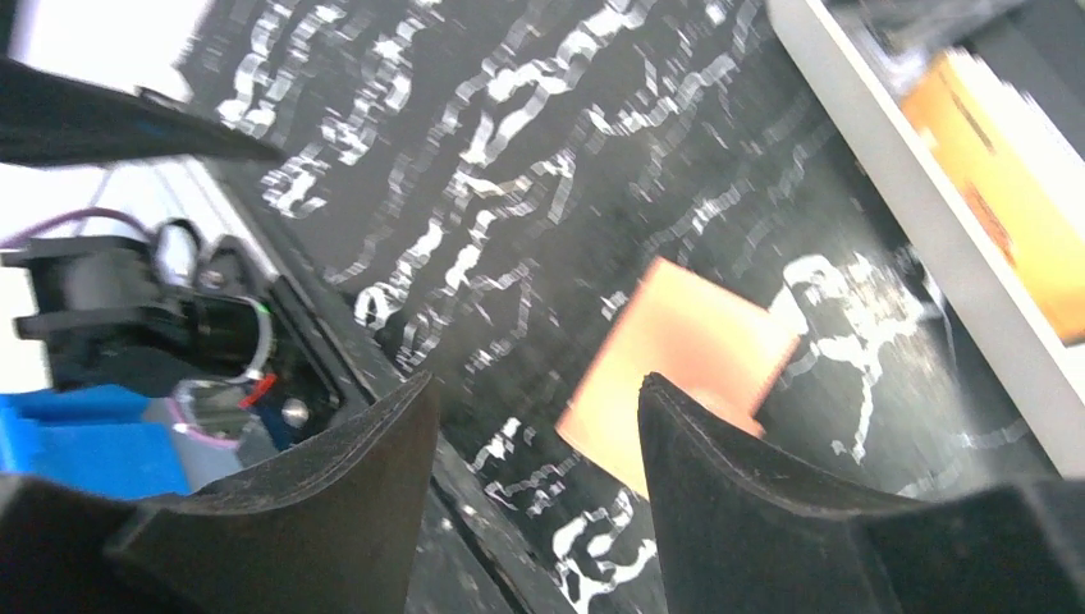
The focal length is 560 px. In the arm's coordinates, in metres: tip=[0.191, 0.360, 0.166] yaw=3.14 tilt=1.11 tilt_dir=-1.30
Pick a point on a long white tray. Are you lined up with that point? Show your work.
Long white tray: at (1034, 363)
Going straight down, the gripper lands at: (677, 393)
Offset right in the image ~ 0.129 m
Offset up in the image ~ 0.006 m
Image right, in the arm's axes = (cos(yaw), sin(yaw)) = (cos(3.14), sin(3.14)) = (-1.000, 0.002)
Image up, in the arm's axes = (-sin(yaw), cos(yaw)) = (-0.002, -1.000)
Move = offset right * image right + offset up * image up = 0.129 * (-1.000, 0.002) + 0.006 * (-0.002, -1.000) = (-0.129, -0.006) m
New position = tip + move = (0.191, 0.360) + (-0.129, -0.006) = (0.062, 0.354) m
Distance to move = sqrt((-0.129)**2 + (-0.006)**2) = 0.129 m
Lined up (within 0.02 m)? 0.129 >= 0.02, so no
